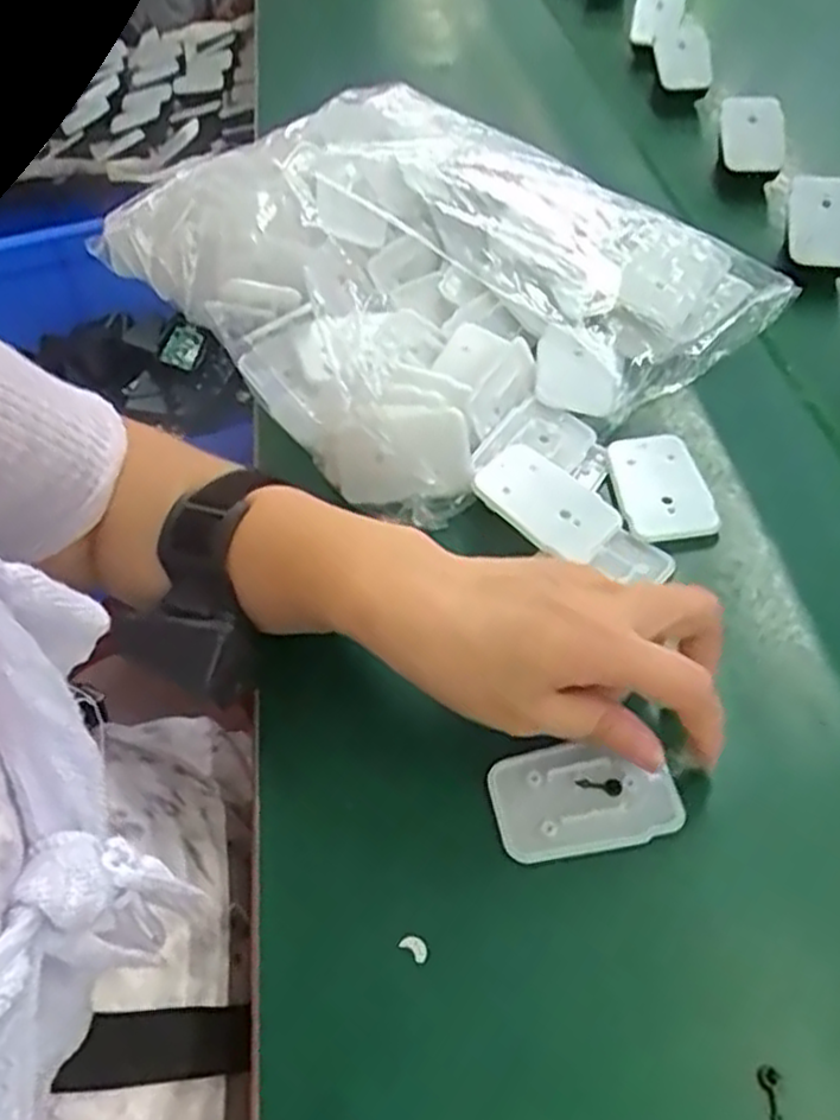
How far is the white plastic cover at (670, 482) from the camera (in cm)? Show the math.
Opposite edges: (645, 436), (677, 541)
True size: about 5.6 cm
Size in the image = sqrt((677 - 645)^2 + (541 - 436)^2) = 110 px
Focal length: about 860 px
Depth = focal length * true size / size in the image = 860 * 5.6 / 110 = 43.8 cm
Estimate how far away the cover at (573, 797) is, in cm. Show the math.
Opposite edges: (494, 817), (674, 782)
True size: about 7.1 cm
Size in the image = sqrt((674 - 494)^2 + (817 - 782)^2) = 183 px
Depth = focal length * true size / size in the image = 860 * 7.1 / 183 = 33.4 cm
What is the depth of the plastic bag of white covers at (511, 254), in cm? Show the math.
Opposite edges: (96, 245), (793, 294)
True size: about 42.7 cm
Size in the image = sqrt((793 - 96)^2 + (294 - 245)^2) = 699 px
Depth = focal length * true size / size in the image = 860 * 42.7 / 699 = 52.5 cm
